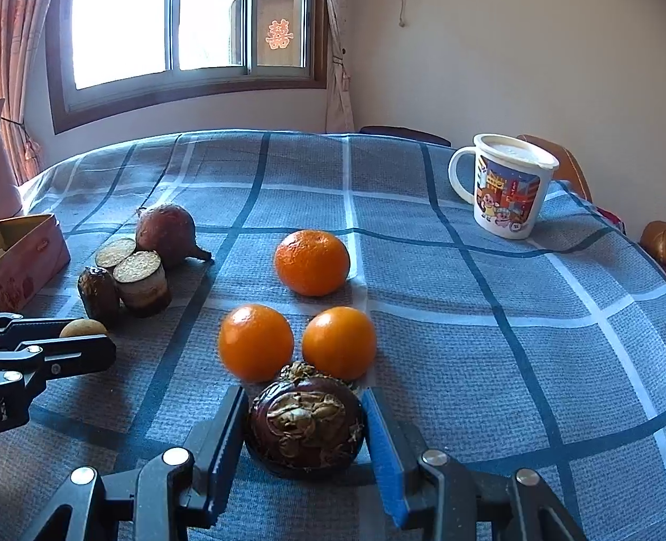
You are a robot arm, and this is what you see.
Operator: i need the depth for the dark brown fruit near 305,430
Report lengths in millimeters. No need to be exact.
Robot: From the lens, the dark brown fruit near 305,430 is about 92mm away.
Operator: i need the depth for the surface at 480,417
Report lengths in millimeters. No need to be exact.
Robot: From the lens, the surface at 480,417 is about 139mm away.
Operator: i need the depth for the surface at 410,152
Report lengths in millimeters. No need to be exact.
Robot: From the lens, the surface at 410,152 is about 394mm away.
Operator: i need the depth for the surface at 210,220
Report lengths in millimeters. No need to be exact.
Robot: From the lens, the surface at 210,220 is about 295mm away.
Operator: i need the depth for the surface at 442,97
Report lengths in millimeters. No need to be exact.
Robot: From the lens, the surface at 442,97 is about 2031mm away.
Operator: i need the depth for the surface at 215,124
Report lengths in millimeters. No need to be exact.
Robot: From the lens, the surface at 215,124 is about 1467mm away.
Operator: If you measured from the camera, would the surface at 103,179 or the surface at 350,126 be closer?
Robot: In the depth comparison of the surface at 103,179 and the surface at 350,126, the closer one is the surface at 103,179.
